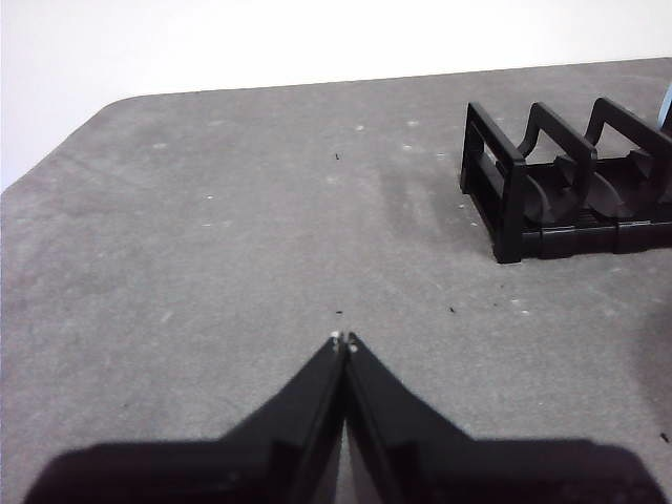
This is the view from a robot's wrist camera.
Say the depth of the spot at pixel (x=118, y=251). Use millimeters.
387 mm
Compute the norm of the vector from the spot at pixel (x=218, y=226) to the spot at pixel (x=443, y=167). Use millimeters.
224 mm
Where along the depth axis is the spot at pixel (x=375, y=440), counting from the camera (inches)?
3.1 in
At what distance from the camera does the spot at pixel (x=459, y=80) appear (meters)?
0.698 m
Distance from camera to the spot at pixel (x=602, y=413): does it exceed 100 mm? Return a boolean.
True
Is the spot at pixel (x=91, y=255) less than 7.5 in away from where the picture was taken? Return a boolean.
False
